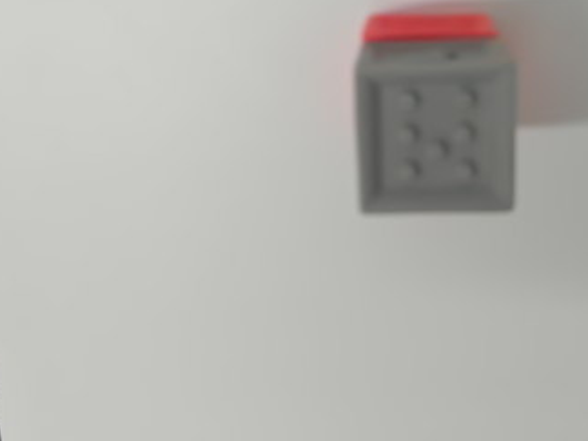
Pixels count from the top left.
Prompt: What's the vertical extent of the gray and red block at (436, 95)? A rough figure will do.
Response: roughly 0.10 m

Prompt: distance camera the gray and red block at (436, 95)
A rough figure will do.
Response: roughly 0.32 m

